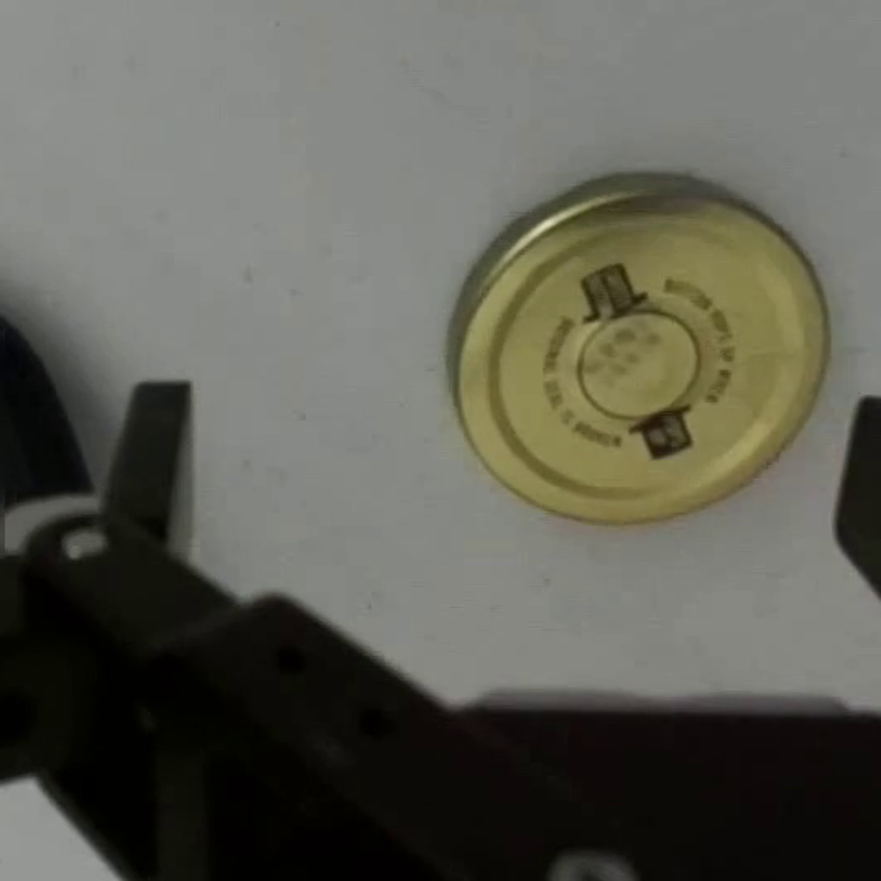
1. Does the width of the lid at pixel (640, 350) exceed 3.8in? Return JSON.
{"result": false}
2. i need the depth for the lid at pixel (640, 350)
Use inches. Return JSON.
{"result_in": 8.7}
